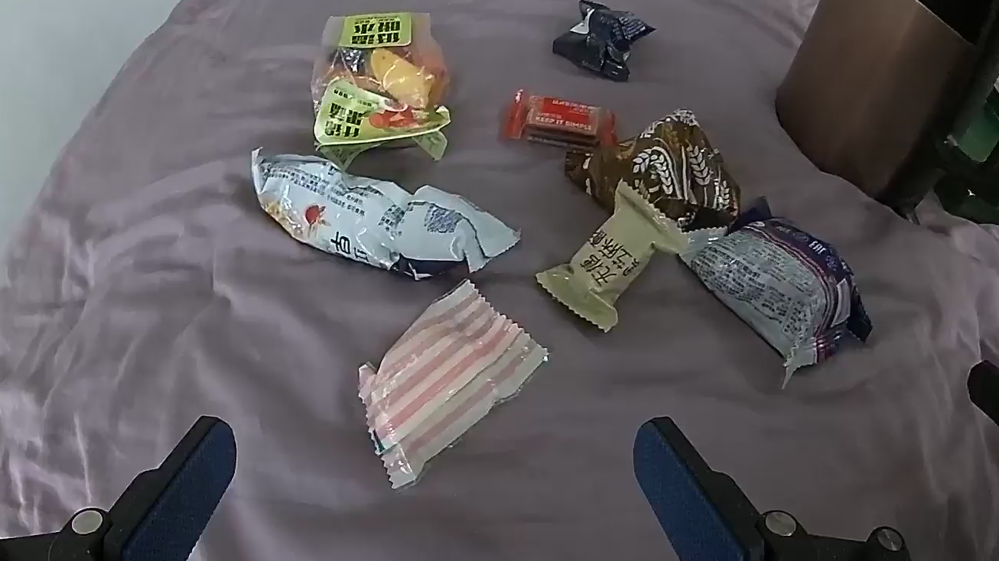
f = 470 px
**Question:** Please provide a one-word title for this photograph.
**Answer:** Snacks

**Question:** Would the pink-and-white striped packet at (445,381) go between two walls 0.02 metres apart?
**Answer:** No.

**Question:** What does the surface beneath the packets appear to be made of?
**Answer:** Soft, wrinkled fabric

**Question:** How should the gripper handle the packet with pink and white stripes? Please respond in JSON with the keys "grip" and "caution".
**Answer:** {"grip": "Close gently across the middle of the packet", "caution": "Avoid squeezing hard, as the thin wrapper may tear or its contents may be crushed"}

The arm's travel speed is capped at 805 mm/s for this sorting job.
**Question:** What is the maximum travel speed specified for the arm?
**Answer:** 805 mm/s

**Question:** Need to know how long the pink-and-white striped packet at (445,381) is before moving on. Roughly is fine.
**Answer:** About 0.07 metres, I think.

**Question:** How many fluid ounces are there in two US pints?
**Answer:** 32 fluid ounces

